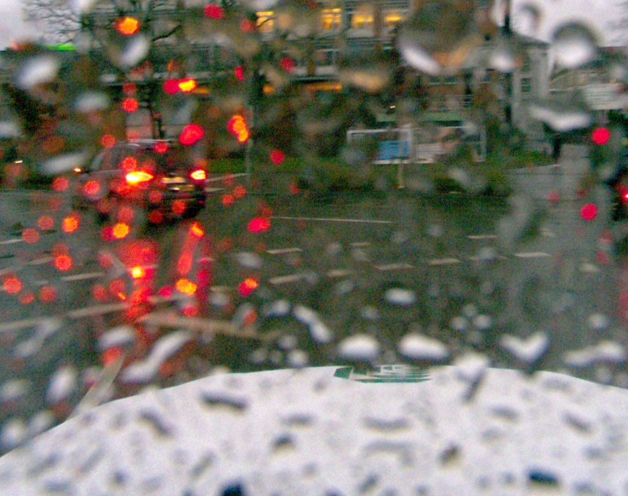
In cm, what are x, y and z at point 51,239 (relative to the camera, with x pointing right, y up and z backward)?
(-460, 23, -1106)

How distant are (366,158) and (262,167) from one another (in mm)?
5716

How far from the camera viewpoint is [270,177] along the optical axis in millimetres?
26010

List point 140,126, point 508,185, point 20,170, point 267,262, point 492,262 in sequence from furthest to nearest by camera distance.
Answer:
point 140,126
point 508,185
point 20,170
point 267,262
point 492,262

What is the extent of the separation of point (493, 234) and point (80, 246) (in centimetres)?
699

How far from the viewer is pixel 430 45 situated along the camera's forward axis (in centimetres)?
5556

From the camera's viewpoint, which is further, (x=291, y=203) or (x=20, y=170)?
(x=291, y=203)

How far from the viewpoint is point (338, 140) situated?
4090cm

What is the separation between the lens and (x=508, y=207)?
1759 centimetres

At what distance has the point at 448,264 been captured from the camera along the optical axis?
7818mm

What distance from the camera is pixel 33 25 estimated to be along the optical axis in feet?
39.8

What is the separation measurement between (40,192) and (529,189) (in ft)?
46.0

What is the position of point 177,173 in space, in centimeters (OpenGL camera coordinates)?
(-274, 157, -1231)

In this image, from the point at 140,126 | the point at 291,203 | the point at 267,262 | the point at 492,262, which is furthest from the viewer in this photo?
the point at 140,126

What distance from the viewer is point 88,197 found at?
1330 cm

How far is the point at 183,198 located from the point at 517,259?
7170 mm

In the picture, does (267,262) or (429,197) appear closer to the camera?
(267,262)

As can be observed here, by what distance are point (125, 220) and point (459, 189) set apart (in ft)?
34.5

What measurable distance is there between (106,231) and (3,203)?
2.63 m

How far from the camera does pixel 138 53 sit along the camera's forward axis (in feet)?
96.3

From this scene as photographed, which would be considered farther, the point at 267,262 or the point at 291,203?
the point at 291,203

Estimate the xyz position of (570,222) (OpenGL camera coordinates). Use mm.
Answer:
(4347, 406, -9470)

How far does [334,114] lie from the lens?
3862 centimetres
